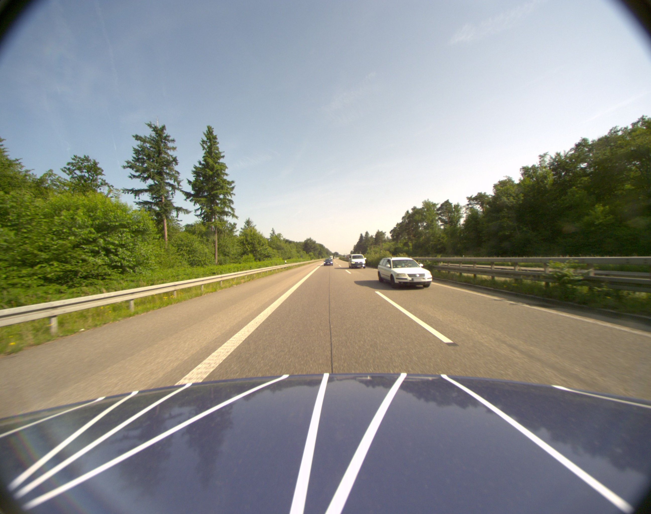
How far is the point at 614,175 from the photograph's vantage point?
105 ft

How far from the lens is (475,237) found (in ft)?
189

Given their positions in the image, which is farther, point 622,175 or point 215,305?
point 622,175

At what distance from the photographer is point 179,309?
324 inches

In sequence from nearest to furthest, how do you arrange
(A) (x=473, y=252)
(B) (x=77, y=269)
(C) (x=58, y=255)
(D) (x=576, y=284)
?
(D) (x=576, y=284), (C) (x=58, y=255), (B) (x=77, y=269), (A) (x=473, y=252)

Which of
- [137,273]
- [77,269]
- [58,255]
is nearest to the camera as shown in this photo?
[58,255]

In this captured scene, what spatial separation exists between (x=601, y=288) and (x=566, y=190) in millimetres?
46351

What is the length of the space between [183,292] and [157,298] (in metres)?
1.82

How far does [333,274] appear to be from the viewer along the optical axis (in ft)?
71.8

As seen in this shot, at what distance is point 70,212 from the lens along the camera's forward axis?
8956 millimetres

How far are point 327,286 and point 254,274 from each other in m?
7.67

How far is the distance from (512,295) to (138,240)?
15.4m

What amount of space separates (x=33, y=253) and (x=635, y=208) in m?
50.2

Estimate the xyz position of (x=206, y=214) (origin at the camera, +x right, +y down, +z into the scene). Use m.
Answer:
(-27.12, -10.04, 51.36)

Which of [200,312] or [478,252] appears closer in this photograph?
[200,312]

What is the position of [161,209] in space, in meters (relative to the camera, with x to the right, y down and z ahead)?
(-30.97, -9.38, 42.81)

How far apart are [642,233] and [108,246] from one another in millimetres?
44146

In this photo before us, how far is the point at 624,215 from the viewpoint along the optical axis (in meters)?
27.4

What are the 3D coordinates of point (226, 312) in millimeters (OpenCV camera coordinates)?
(-3298, 1732, 7525)

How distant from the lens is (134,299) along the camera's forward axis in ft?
23.6

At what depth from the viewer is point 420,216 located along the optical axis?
2984 inches

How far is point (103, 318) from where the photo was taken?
20.0ft

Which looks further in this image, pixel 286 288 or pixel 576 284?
pixel 286 288
